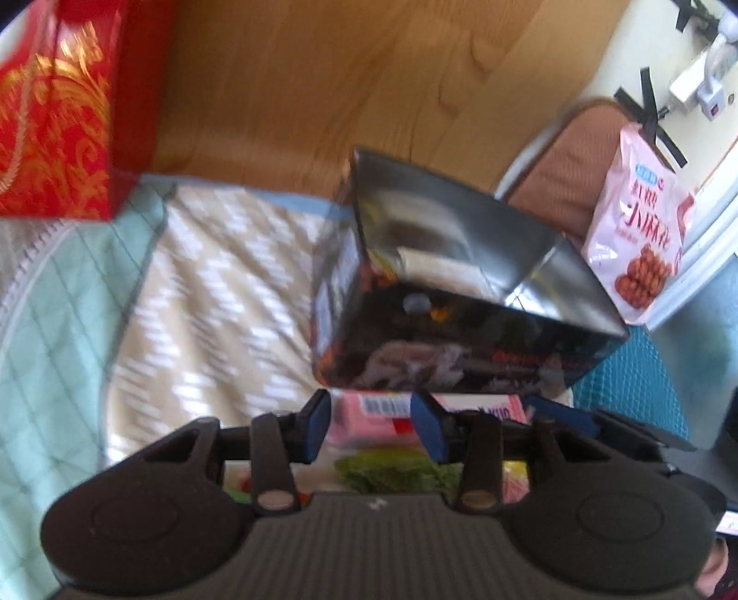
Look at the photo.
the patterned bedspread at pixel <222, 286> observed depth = 19 cm
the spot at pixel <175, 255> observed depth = 19 cm
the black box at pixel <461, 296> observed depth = 14 cm
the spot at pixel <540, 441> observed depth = 8 cm
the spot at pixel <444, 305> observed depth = 14 cm
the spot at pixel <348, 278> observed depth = 14 cm
